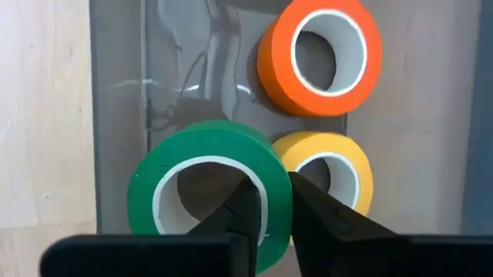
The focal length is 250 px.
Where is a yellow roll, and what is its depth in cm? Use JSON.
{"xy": [303, 146], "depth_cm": 12.5}
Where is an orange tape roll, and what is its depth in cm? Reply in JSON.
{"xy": [337, 19], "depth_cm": 12.6}
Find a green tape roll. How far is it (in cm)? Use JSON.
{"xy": [221, 141], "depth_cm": 8.3}
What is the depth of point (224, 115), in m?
0.14
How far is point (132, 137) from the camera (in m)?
0.13
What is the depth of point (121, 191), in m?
0.13
